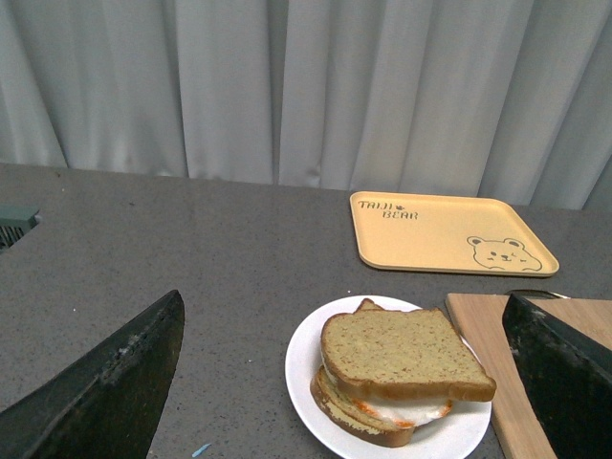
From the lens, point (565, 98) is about 0.649 meters away.
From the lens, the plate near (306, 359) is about 0.386 meters away.
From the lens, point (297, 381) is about 0.363 meters away.
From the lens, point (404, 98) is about 0.656 meters away.
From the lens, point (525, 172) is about 0.733 meters away.
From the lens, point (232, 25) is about 0.613 meters away.
